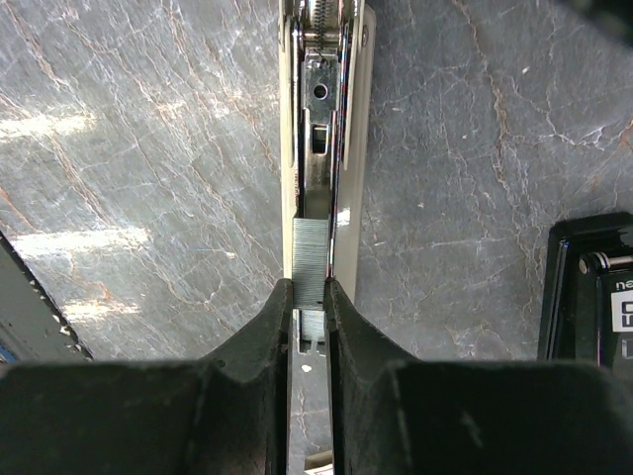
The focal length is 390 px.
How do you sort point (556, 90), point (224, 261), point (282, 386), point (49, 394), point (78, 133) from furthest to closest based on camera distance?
point (224, 261)
point (78, 133)
point (556, 90)
point (282, 386)
point (49, 394)

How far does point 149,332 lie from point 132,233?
0.08 metres

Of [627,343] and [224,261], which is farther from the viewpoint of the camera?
[224,261]

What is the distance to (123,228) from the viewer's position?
195mm

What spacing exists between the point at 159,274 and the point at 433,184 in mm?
150

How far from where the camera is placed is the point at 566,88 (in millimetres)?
135

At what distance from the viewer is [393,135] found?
5.99 inches

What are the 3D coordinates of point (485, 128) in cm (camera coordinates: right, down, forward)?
(6.5, -4.2, 14.7)

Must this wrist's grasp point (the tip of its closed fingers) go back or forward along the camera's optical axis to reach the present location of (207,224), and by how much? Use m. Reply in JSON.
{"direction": "forward", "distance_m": 0.038}

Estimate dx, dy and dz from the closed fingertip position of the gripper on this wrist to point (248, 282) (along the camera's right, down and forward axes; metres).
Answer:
(-0.033, 0.006, 0.059)

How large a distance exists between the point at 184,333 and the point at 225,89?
156mm

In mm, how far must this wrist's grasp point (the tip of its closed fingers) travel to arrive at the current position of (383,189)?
53

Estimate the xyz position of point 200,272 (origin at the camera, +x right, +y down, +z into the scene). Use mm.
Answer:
(-62, 19, 208)

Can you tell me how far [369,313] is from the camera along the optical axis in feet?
0.70

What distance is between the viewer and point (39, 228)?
7.91 inches

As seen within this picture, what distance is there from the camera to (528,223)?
0.555 ft

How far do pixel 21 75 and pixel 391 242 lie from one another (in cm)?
17.0

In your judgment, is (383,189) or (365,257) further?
(365,257)

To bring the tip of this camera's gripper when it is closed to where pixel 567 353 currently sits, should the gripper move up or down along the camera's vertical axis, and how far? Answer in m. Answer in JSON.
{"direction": "down", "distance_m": 0.040}

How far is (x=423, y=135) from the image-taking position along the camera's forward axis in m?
0.15

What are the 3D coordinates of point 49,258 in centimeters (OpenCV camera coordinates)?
(-14.8, 1.2, 21.4)

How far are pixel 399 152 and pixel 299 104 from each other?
53mm

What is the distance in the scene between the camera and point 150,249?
202 mm

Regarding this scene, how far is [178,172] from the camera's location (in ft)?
0.56

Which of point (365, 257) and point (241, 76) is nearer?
point (241, 76)

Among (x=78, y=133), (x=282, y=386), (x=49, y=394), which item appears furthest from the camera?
(x=78, y=133)

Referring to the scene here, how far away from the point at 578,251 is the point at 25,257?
0.28 metres
